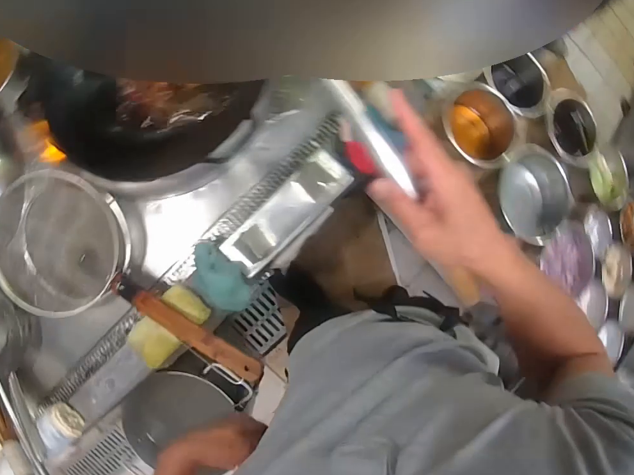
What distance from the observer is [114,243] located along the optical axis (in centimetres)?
64.4

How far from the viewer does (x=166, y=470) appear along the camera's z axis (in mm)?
387

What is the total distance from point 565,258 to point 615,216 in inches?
6.69

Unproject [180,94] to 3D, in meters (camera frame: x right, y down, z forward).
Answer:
(-0.247, -0.262, 0.660)

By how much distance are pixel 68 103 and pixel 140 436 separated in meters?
0.812

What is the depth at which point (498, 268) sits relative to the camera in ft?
1.090

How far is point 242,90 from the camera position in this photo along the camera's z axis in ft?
2.034

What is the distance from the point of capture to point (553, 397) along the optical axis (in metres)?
0.316

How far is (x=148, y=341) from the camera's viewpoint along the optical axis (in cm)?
63.6

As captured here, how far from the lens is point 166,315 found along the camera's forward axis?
62.0cm

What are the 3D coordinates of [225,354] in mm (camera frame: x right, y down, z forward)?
(-142, 190, 602)

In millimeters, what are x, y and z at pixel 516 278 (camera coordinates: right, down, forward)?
(189, 41, 336)

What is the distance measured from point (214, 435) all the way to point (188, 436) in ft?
0.101

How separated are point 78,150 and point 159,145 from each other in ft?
0.657

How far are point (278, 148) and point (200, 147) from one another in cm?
26.3

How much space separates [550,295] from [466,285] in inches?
3.60

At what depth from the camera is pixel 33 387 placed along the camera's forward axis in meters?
0.697

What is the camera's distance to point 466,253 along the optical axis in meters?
0.325
